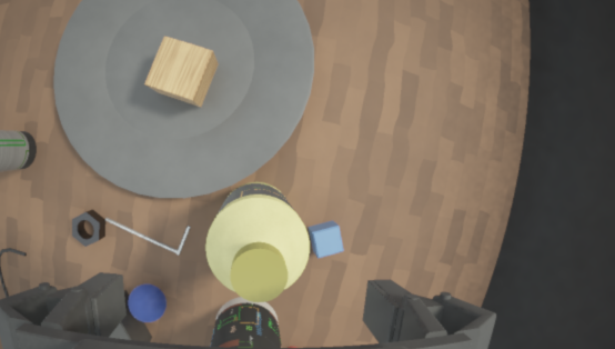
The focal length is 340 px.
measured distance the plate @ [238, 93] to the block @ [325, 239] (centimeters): 16
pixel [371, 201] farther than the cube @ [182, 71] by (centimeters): 9
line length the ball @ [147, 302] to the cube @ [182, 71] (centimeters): 21
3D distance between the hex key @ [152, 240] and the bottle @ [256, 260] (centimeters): 19
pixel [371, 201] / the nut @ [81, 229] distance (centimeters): 30
